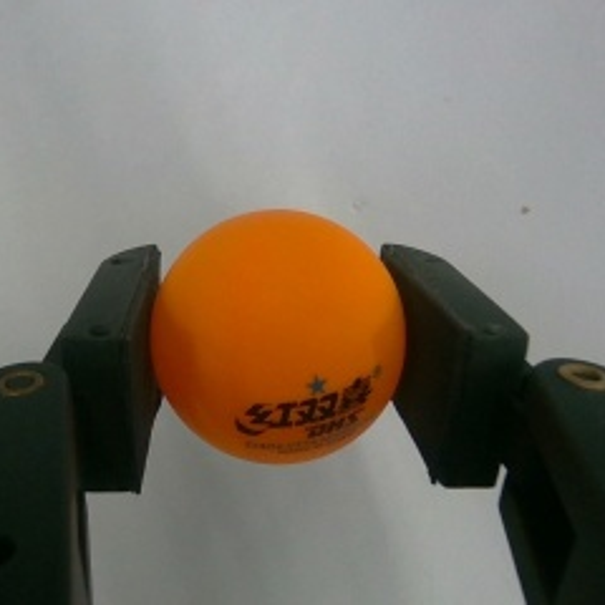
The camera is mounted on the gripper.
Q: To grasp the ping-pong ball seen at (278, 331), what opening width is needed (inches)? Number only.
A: 1.6
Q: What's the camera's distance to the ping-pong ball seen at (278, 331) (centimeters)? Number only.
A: 8.2
